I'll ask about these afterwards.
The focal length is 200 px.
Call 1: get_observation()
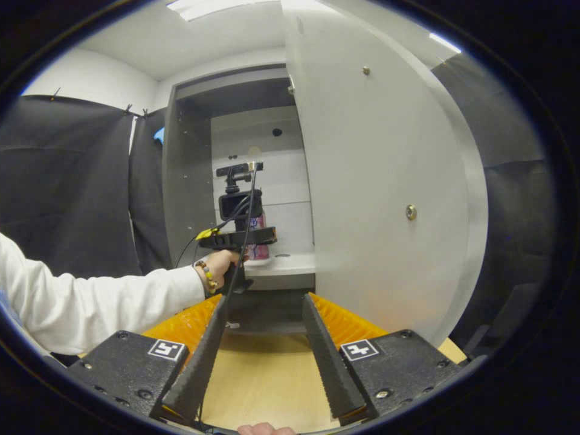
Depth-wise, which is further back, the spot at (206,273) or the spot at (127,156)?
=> The farther one is the spot at (127,156).
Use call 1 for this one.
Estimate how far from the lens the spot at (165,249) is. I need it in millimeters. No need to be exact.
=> 923 mm.
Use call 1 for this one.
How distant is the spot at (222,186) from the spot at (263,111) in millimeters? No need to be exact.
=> 389 mm or so.
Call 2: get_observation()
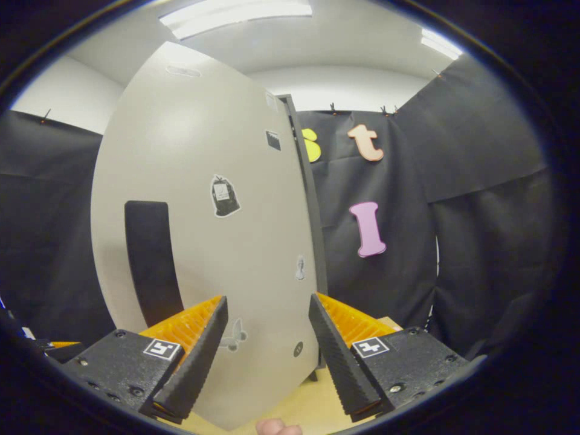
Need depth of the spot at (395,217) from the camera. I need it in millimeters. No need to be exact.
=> About 968 mm from the camera.
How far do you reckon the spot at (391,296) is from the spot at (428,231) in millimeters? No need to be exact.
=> About 477 mm apart.
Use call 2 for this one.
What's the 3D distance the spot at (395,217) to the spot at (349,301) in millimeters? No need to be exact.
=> Close to 577 mm.
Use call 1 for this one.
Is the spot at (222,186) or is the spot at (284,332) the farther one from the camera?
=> My answer is the spot at (222,186).
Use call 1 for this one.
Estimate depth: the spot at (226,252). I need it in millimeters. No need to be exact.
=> That's 356 mm.
